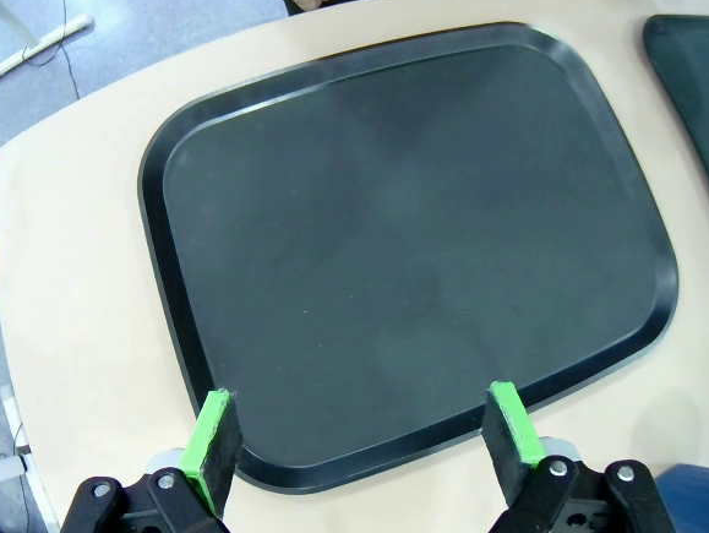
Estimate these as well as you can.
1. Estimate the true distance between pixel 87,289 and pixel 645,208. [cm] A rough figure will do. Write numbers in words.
Forty-one centimetres
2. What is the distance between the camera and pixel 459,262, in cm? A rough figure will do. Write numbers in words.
Twenty-seven centimetres
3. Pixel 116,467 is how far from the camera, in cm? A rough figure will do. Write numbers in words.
Twenty-five centimetres
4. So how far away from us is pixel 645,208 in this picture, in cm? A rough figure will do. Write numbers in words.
Twenty-eight centimetres
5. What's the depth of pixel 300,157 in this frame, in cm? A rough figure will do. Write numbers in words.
Twenty-eight centimetres
